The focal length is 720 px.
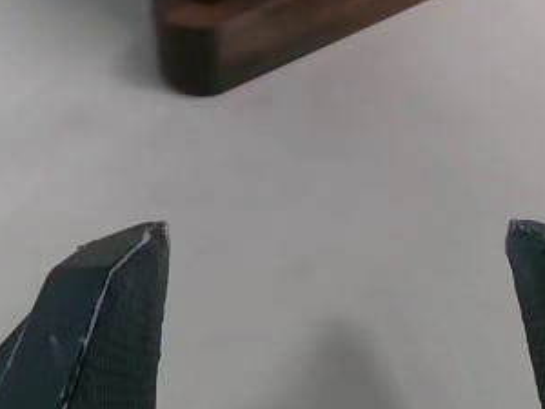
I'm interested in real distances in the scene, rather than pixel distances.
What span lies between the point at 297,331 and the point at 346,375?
0.01m

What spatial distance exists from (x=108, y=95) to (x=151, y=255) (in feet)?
0.28

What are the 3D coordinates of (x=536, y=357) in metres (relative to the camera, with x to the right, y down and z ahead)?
(0.036, 0.021, 0.099)

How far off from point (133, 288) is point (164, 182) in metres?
0.07

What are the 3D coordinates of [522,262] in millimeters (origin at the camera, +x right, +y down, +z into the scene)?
(35, 8, 102)

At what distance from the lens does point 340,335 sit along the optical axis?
0.13m

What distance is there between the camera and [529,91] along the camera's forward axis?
179 millimetres

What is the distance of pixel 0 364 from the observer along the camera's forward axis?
0.07 m

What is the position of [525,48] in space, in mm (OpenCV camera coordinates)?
(69, -42, 193)

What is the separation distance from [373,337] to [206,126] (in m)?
0.07

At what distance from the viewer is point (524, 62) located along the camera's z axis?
188 mm

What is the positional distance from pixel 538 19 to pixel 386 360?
0.13 metres

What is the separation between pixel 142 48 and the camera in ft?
0.63

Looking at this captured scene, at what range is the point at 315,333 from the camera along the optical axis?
0.13 meters

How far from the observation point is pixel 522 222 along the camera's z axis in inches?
4.04

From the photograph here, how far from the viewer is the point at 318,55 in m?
0.19

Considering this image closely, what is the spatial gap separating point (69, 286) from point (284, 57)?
0.406 feet

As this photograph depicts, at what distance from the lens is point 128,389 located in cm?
8.5
